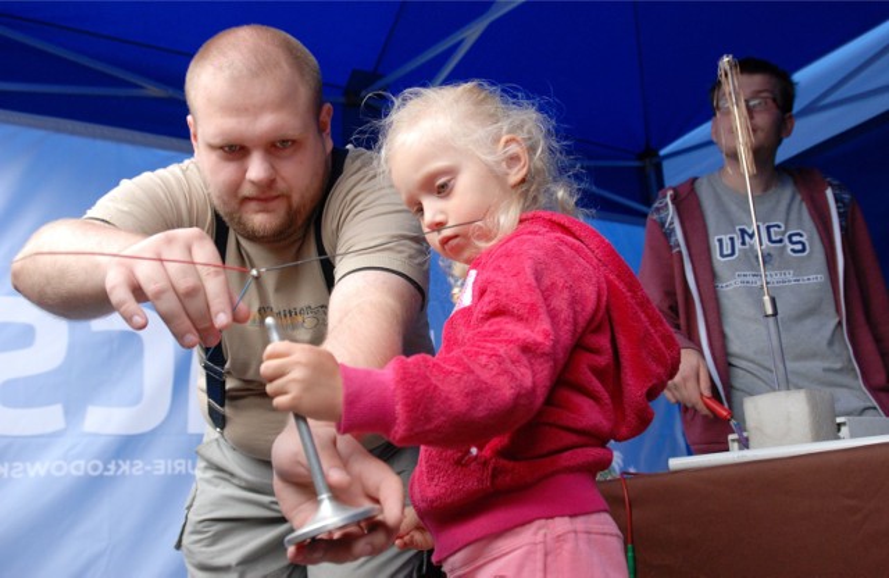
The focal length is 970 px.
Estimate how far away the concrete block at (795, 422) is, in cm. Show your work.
Edge pixels: (744, 422), (834, 412)
Real span ≈ 14.0 cm
Apparent span = √((834 − 744)² + (422 − 412)²) = 91 px
Depth = focal length × real span / apparent span = 970 × 14.0 / 91 = 149.2 cm
